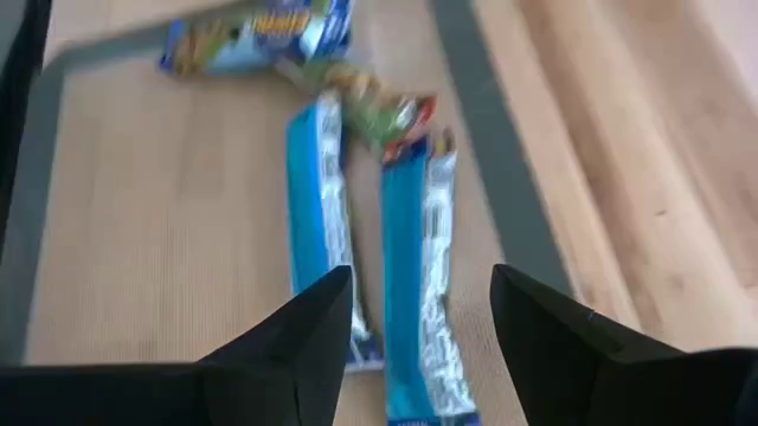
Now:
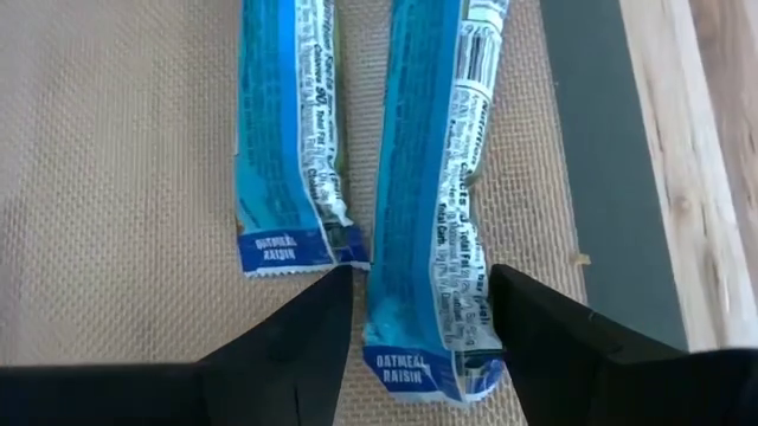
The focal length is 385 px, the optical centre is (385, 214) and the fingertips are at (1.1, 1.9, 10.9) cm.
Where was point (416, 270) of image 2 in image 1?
[412, 365]
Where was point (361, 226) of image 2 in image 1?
[377, 336]
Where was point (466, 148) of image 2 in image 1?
[435, 282]
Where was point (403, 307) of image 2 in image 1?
[408, 390]
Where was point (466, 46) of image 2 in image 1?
[428, 216]
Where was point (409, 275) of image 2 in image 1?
[408, 368]
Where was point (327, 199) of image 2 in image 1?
[353, 323]
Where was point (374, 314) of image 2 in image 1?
[391, 397]
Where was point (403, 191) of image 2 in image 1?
[399, 309]
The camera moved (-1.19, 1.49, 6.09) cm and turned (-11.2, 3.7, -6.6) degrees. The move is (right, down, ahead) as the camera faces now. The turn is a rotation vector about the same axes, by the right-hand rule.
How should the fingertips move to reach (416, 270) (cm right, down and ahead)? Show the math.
Match in image 1: (412, 365)
Lens distortion: small
Corrected for the turn = (412, 365) rotated by (11.2, -3.7, 6.6) degrees = (374, 284)
Parallax in x = 374 - 416 = -42 px
Pixels from centre = 374 - 385 = -11 px
Depth = (focal length × move right - pixels from centre × move ahead) / parallax = (385 × (-1.19) - (-11) × 6.09) / (-42) = (-458.15 - (-66.99)) / (-42) = -391.16 / (-42) = 9.3 cm
Right of the camera = (x - centre x) × depth / focal length = (416 - 385) × 9.3 / 385 = 0.7 cm
Down from the camera = (y - centre y) × depth / focal length = (270 - 214) × 9.3 / 385 = 1.4 cm
From the fingertips = (right, down, depth) - fingertips = (0.7, 1.4, 9.3) - (1.1, 1.9, 10.9) = (-0.4, -0.5, -1.6) cm
Would closing now pinch that exact spot? maybe
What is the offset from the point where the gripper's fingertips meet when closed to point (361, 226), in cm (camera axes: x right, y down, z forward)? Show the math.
Match in image 1: (377, 336)
Lens distortion: small
Corrected for the turn = (377, 336) rotated by (11.2, -3.7, 6.6) degrees = (344, 255)
Parallax in y = 255 - 226 = 29 px
Pixels from centre = 255 - 214 = 41 px
Depth = (focal length × move down - pixels from centre × move ahead) / parallax = (385 × 1.49 - 41 × 6.09) / 29 = (573.65 - 249.69) / 29 = 323.96 / 29 = 11.2 cm
Right of the camera = (x - centre x) × depth / focal length = (361 - 385) × 11.2 / 385 = -0.7 cm
Down from the camera = (y - centre y) × depth / focal length = (226 - 214) × 11.2 / 385 = 0.3 cm
From the fingertips = (right, down, depth) - fingertips = (-0.7, 0.3, 11.2) - (1.1, 1.9, 10.9) = (-1.8, -1.6, 0.3) cm
Would closing now pinch that exact spot? maybe
